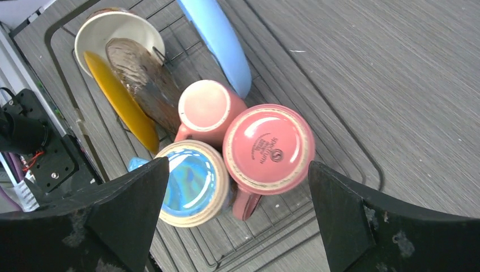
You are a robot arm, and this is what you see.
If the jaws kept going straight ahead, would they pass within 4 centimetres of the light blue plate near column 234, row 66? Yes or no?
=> yes
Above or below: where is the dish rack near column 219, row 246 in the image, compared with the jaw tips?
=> below
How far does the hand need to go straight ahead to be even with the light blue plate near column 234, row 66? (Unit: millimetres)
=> around 126 millimetres
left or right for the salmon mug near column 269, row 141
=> right
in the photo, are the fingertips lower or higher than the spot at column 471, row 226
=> higher
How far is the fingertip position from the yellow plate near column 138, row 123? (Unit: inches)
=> around 6.8 inches
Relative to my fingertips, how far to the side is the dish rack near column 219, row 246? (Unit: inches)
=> left: 1.1 inches
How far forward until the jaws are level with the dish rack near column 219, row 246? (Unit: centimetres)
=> around 1.9 centimetres
